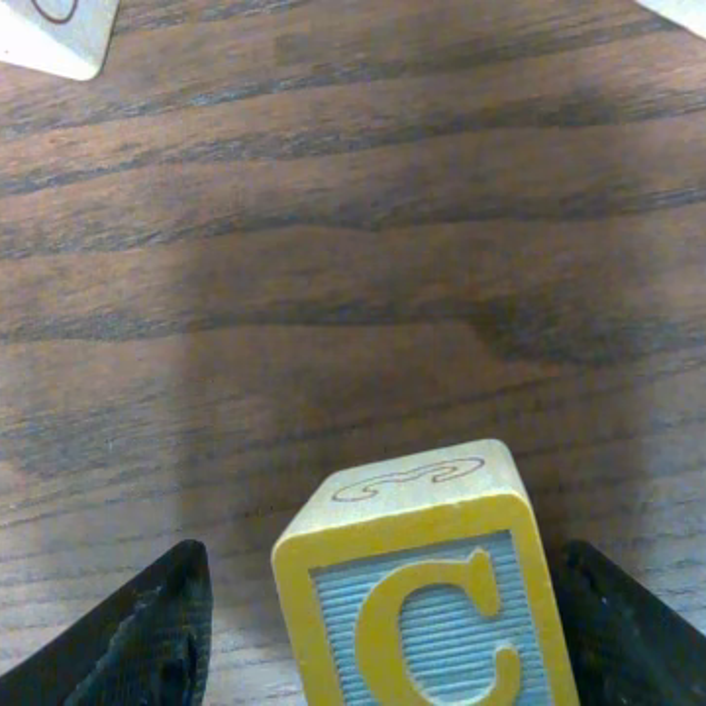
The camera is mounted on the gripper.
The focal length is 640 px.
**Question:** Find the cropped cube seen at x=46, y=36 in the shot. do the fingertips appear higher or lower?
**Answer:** The fingertips are lower in the shot.

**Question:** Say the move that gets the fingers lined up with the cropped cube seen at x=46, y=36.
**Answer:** The offset is 5 cm to the left and 7 cm up.

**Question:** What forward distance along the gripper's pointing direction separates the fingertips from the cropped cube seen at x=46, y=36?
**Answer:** 3 cm ahead.

